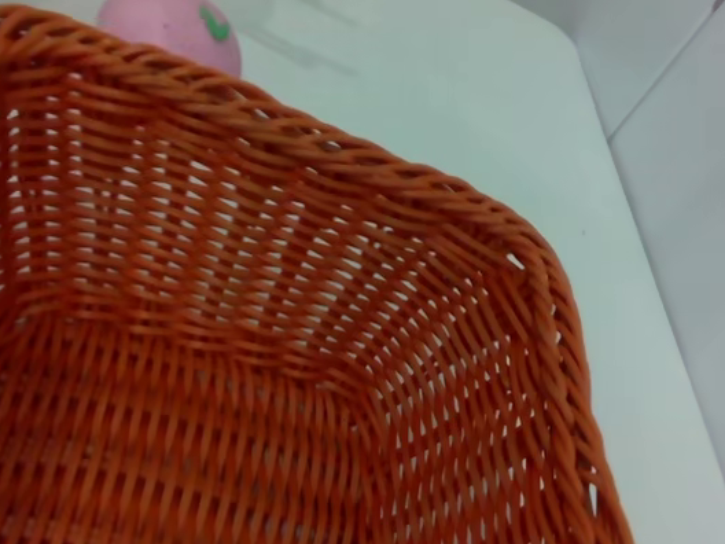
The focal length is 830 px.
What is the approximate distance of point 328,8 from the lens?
0.519m

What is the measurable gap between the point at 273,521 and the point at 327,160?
0.366ft

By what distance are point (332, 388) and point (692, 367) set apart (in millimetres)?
205

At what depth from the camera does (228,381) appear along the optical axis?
28.4 centimetres

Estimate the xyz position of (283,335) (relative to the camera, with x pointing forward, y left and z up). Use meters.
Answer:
(0.287, 0.027, -0.022)

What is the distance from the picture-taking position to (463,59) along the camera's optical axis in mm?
558

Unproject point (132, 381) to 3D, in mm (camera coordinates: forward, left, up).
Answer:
(269, 73, -35)

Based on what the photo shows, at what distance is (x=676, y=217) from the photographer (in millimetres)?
455

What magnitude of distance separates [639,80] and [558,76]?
0.085 m

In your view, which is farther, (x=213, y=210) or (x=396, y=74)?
(x=396, y=74)

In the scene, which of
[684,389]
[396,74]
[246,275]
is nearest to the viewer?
[246,275]

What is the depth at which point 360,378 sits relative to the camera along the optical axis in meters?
0.296

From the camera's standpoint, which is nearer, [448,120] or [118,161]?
[118,161]

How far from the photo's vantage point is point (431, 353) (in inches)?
10.65

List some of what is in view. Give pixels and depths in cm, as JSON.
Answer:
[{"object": "peach", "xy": [172, 21], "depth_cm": 31.7}]

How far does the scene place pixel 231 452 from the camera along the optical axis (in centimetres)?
26.7

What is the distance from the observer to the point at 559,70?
61.6 centimetres

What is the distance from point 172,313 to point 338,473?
0.251ft
